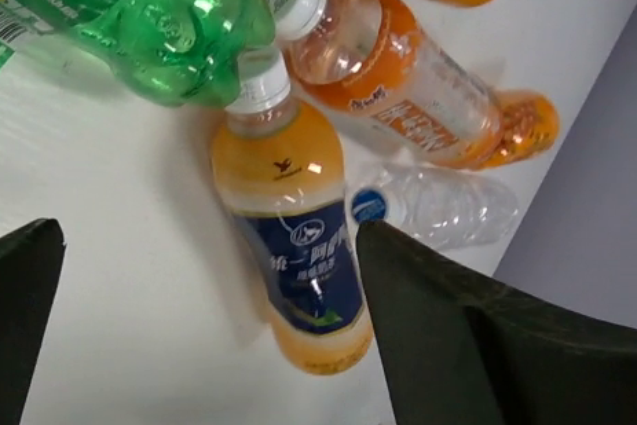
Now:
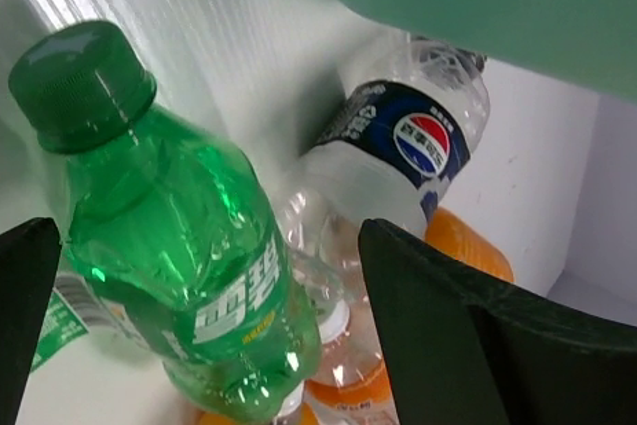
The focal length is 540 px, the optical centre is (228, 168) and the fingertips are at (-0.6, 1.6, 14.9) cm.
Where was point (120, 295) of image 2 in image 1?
out of view
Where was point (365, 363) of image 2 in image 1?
[362, 47]
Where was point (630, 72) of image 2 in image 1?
out of view
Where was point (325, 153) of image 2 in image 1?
out of view
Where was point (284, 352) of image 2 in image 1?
[199, 2]
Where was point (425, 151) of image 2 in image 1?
out of view
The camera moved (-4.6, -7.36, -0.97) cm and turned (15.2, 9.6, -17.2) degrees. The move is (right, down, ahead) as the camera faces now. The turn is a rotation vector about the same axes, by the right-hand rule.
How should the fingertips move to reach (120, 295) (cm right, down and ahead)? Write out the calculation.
Match in image 1: out of view, so can't triangulate
Estimated depth ≈ 14.6 cm
Right of the camera = (x - centre x) · depth / focal length = (120 - 228) · 14.6 / 540 = -2.9 cm
Down from the camera = (y - centre y) · depth / focal length = (295 - 168) · 14.6 / 540 = 3.4 cm
Offset = (right, down, depth) - fingertips = (-2.9, 3.4, 14.6) - (-0.6, 1.6, 14.9) = (-2.3, 1.8, -0.3) cm
Would the fingertips close on that exact spot? maybe
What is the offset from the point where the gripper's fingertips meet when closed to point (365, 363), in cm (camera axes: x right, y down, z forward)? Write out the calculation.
Match in image 1: (362, 47)
Lens distortion: small
Corrected for the turn = (362, 47) rotated by (-15.2, -9.6, 17.2) degrees = (276, 221)
Parallax in y = 221 - 363 = -142 px
Pixels from centre = 221 - 168 = 53 px
Depth = (focal length · move down - pixels from centre · move ahead) / parallax = (540 · (-7.36) - 53 · (-0.97)) / (-142) = (-3974.4 - (-51.41)) / (-142) = -3922.99 / (-142) = 27.6 cm
Right of the camera = (x - centre x) · depth / focal length = (365 - 228) · 27.6 / 540 = 7.0 cm
Down from the camera = (y - centre y) · depth / focal length = (363 - 168) · 27.6 / 540 = 10.0 cm
Offset = (right, down, depth) - fingertips = (7.0, 10.0, 27.6) - (-0.6, 1.6, 14.9) = (7.6, 8.4, 12.7) cm
Would the fingertips close on that exact spot? no
